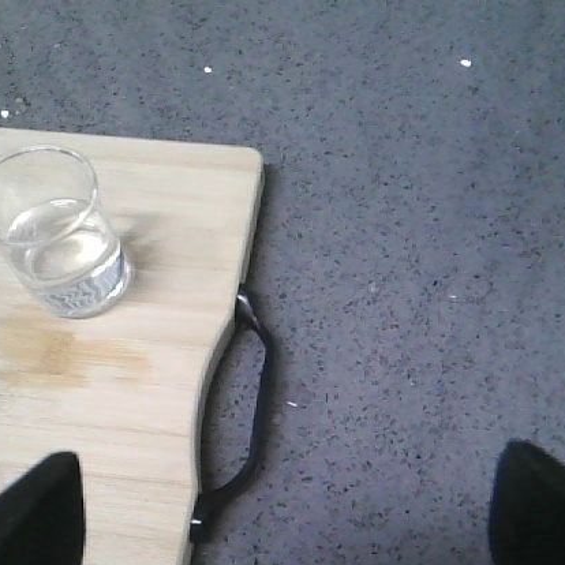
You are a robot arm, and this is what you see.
**Question:** Along the approach direction, how far is the black handle seen at <262, 410> past the fingertips (cm)? Reply in plain English.
**Answer:** Around 15.1 cm to go.

**Question:** Do we move right or left to line up with the black handle seen at <262, 410>? Reply in plain English.
**Answer:** Left, judging by the image.

